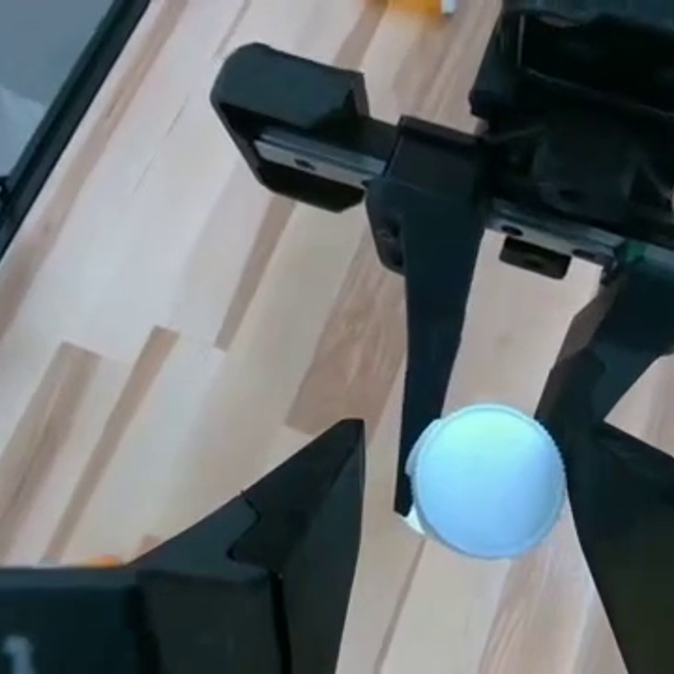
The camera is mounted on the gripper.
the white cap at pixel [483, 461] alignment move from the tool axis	Right by 0.2 centimeters, down by 0.1 centimeters
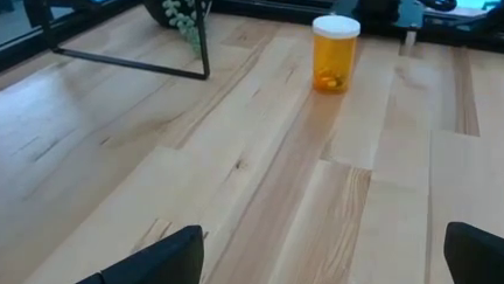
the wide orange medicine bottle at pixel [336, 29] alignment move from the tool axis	Right by 3.3 centimeters, up by 6.3 centimeters
